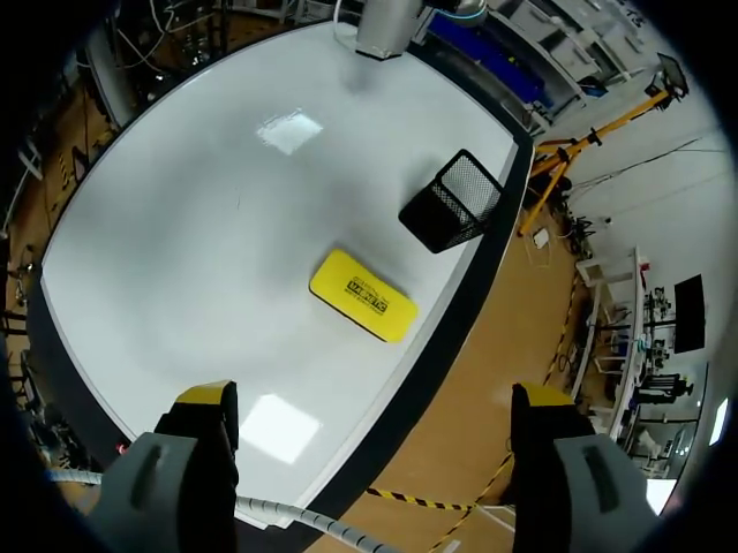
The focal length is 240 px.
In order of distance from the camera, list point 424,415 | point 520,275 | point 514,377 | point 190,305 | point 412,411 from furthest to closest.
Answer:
point 520,275 > point 514,377 > point 424,415 > point 412,411 > point 190,305

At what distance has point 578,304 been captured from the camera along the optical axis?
67.91 inches

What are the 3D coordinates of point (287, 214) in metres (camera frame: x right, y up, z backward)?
(-0.098, 0.075, -0.253)

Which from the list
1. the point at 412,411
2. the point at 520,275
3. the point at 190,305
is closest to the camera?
the point at 190,305

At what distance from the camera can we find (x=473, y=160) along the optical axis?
22.8 cm

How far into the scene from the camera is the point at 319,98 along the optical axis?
292 millimetres

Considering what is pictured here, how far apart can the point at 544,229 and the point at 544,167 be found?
55.5 centimetres

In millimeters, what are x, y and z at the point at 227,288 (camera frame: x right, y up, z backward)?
(-153, -7, -220)

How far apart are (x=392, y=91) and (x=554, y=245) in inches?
79.86

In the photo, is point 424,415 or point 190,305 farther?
point 424,415

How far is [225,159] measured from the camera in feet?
0.770

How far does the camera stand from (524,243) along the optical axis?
1.530 m

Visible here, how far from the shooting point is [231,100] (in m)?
0.244

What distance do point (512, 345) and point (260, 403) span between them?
1.546m

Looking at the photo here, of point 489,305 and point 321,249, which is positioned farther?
point 489,305

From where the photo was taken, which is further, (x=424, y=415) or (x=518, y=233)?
(x=518, y=233)

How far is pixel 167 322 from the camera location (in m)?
0.189

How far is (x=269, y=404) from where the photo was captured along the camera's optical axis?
0.214m

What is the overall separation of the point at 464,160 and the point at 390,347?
22.5 centimetres

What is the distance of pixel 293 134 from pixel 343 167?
0.087 metres

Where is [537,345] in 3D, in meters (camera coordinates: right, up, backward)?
(1.184, -0.461, -1.439)

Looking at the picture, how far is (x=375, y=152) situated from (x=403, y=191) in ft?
0.230

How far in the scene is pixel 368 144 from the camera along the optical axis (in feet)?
0.993
